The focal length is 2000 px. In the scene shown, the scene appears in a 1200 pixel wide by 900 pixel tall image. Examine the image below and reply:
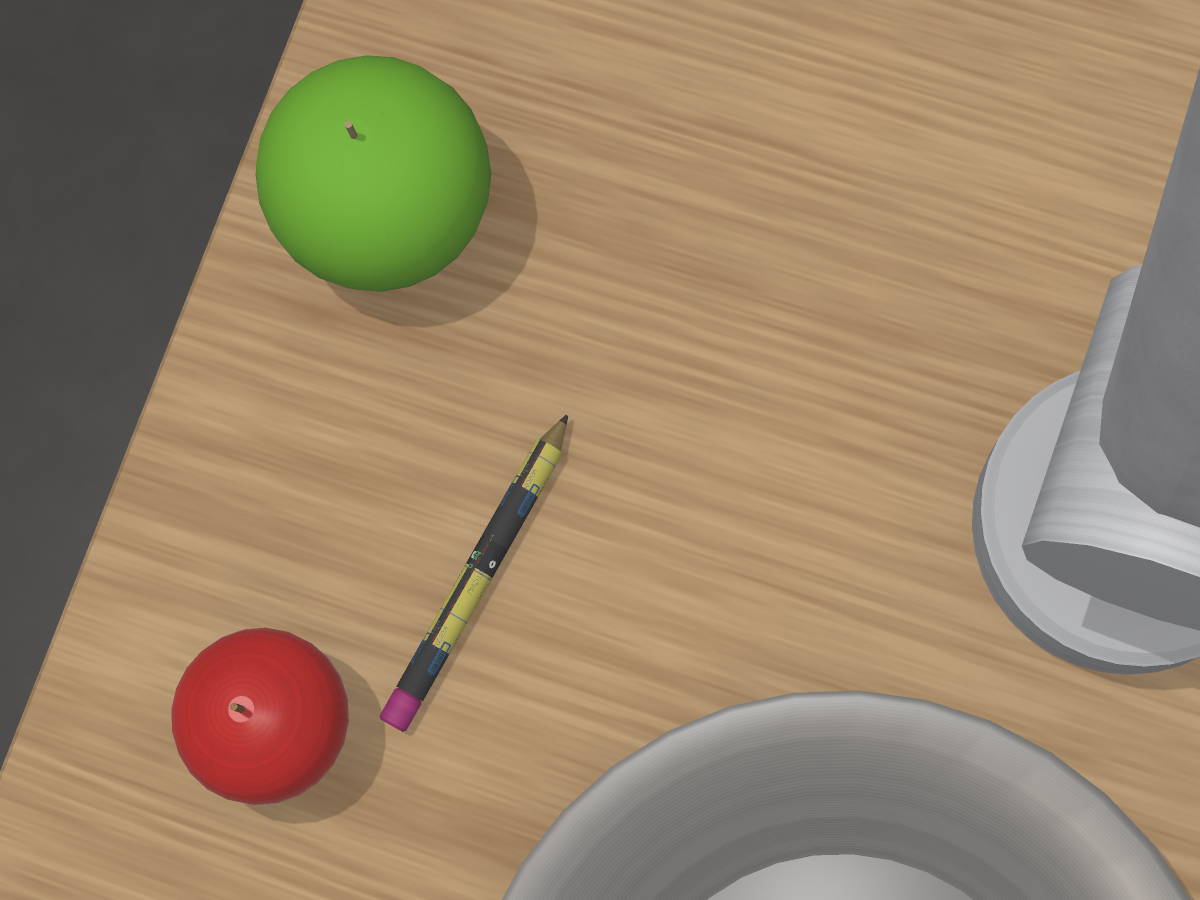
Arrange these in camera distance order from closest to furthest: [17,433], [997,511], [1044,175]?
1. [997,511]
2. [1044,175]
3. [17,433]

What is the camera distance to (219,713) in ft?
2.154

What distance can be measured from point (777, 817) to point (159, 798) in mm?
217

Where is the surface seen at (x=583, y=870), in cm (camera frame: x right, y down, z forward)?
(-0.6, 14.2, 67.8)

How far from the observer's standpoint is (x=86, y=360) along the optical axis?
170.3cm

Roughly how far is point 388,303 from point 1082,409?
10.83 inches

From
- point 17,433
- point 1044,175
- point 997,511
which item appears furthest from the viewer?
point 17,433

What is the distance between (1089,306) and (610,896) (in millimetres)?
270

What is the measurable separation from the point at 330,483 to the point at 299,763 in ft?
0.368

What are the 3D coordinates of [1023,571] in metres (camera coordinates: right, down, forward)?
(0.141, 0.041, 0.668)

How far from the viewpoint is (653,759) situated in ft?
2.235

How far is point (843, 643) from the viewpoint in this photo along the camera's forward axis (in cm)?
70.2

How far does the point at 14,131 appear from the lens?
175.1cm

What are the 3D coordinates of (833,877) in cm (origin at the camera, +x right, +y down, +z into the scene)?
(8.0, 14.6, 68.2)

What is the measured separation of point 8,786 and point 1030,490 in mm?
372

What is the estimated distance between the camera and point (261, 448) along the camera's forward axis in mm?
731

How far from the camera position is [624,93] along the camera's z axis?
751mm

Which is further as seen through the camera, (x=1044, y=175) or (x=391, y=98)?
(x=1044, y=175)

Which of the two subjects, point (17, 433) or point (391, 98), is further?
point (17, 433)

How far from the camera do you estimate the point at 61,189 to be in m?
1.737

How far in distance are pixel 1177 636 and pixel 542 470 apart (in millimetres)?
224

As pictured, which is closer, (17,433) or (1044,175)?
(1044,175)

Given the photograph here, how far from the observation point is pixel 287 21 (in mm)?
1756
